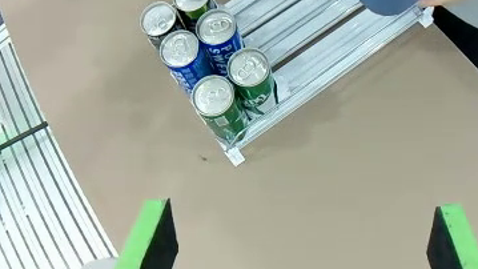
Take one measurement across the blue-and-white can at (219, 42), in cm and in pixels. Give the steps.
Real size ≈ 4.7 cm
Edges: (205, 48), (239, 34)
Apparent size = √((239 - 205)² + (48 - 34)²) = 37 px
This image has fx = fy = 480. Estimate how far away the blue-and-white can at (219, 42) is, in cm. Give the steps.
Distance = focal length · real size / apparent size = 480 · 4.7 / 37 = 61.0 cm
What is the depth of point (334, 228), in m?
0.628
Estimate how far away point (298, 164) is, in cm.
66.5
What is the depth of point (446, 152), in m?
0.657
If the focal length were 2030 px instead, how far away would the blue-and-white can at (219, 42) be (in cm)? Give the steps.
Distance = focal length · real size / apparent size = 2030 · 4.7 / 37 = 257.9 cm
